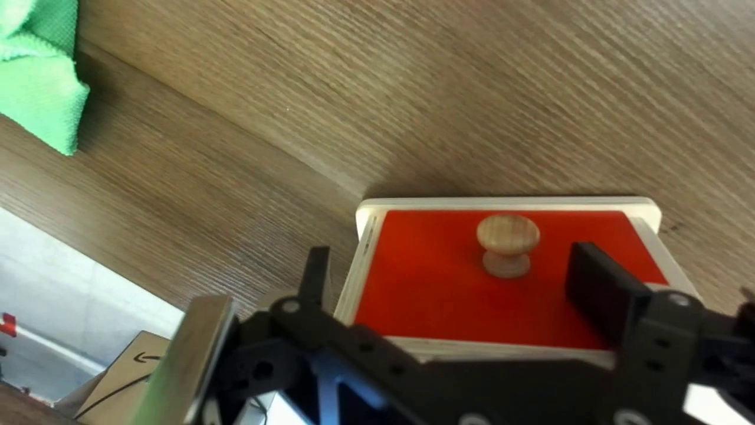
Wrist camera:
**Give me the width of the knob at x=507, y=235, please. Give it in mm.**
21 millimeters wide.

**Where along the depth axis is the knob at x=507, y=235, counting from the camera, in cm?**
It's 17.6 centimeters away.

